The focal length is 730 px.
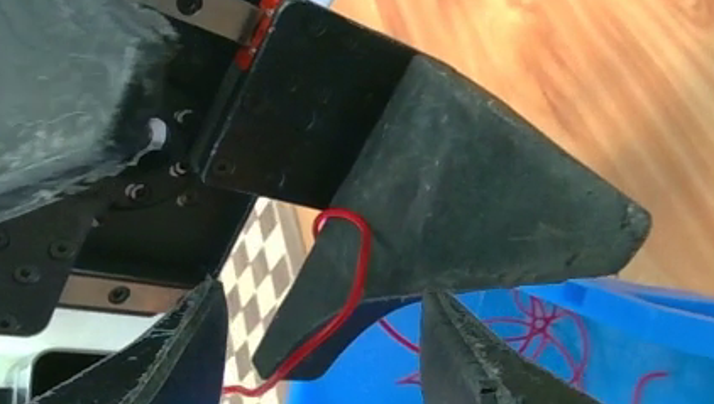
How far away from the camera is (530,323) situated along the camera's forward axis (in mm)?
400

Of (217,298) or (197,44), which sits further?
(197,44)

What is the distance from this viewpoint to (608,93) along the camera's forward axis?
1.281 feet

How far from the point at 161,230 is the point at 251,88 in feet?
0.167

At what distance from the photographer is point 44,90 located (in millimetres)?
80

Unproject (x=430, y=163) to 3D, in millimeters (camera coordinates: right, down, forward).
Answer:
(17, -9, 170)

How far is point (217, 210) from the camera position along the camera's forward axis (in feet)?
0.652

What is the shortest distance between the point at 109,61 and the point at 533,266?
0.321 ft

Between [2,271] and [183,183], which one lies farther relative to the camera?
[183,183]

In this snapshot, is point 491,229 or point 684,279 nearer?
point 491,229

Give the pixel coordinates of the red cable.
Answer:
(361, 266)

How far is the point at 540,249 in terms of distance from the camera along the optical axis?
5.65 inches

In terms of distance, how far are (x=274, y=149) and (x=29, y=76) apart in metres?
0.098

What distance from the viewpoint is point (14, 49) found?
0.089m

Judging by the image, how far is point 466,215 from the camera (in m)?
0.159

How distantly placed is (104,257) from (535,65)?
1.040 ft

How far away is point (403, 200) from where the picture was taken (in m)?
0.175

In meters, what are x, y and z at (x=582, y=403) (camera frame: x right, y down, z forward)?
(0.028, 0.025, 0.090)
